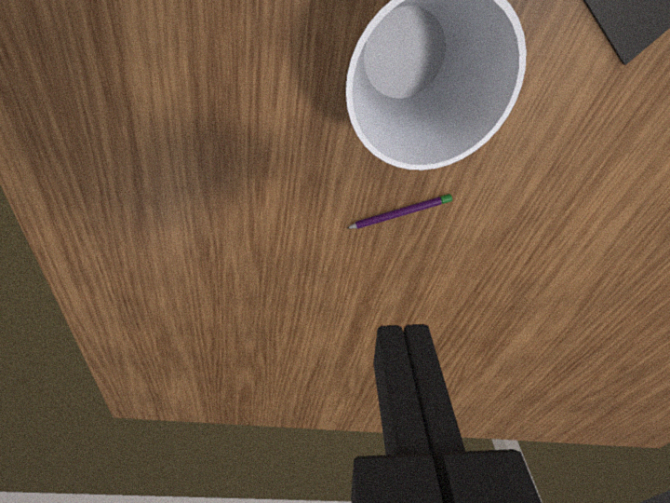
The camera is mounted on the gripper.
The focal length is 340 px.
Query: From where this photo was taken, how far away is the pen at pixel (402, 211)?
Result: 31.4 cm
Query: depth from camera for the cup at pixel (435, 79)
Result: 24.5 cm
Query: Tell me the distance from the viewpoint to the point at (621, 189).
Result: 31.2 cm
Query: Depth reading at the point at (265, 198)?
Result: 31.0 cm
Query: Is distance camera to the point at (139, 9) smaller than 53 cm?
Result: Yes
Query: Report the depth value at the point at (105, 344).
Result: 44.0 cm
